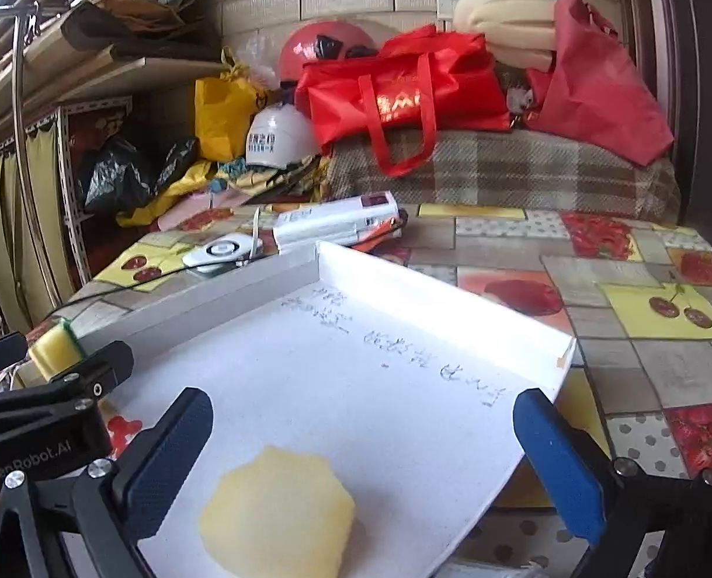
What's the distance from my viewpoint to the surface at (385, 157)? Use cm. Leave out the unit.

62.2

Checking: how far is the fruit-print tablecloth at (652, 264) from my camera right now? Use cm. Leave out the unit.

34.8

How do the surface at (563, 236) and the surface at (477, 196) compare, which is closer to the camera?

surface at (563, 236)

